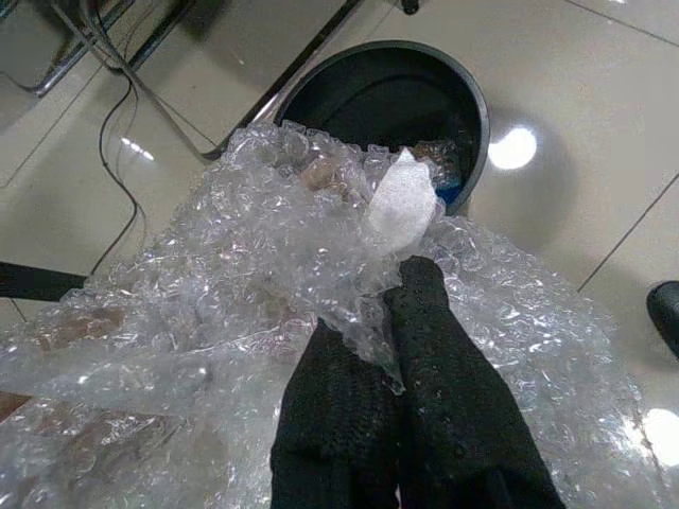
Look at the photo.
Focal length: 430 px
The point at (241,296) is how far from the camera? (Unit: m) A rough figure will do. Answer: About 0.11 metres
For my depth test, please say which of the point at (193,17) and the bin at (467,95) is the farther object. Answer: The point at (193,17)
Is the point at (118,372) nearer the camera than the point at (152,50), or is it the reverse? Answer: The point at (118,372)
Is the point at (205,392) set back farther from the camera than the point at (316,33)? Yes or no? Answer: No
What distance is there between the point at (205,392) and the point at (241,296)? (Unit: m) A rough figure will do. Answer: About 0.03 metres
